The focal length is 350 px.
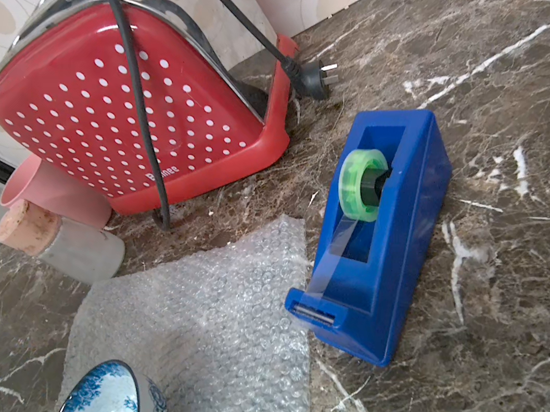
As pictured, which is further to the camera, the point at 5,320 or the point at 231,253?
the point at 5,320

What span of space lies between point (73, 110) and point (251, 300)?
0.749 feet

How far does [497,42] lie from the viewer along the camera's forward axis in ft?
0.97

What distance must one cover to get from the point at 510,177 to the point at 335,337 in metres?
0.16

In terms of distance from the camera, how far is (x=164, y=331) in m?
0.36

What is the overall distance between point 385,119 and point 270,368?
0.20 m

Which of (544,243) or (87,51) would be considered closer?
(544,243)

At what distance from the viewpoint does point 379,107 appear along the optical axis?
0.34 m

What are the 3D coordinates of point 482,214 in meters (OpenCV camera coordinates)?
(0.147, 0.006, 0.231)

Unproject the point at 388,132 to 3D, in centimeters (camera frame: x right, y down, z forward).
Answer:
(7.9, -4.6, 23.5)

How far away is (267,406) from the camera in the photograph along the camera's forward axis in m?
0.26

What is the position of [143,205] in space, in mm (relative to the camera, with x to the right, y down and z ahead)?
(-160, 2, 465)

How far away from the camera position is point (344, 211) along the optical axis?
0.729ft

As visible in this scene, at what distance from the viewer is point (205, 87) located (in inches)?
12.57

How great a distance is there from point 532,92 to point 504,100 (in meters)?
0.02

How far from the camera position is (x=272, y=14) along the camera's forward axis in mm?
527

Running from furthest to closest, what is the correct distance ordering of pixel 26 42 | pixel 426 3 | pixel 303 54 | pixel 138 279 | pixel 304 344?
1. pixel 303 54
2. pixel 138 279
3. pixel 426 3
4. pixel 26 42
5. pixel 304 344

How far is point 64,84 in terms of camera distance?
0.33 metres

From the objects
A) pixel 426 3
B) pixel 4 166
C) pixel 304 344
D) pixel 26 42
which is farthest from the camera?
pixel 4 166

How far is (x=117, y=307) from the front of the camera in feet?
1.40

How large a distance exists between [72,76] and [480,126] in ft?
1.10

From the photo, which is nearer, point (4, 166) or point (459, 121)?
point (459, 121)

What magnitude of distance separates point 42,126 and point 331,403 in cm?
35.9
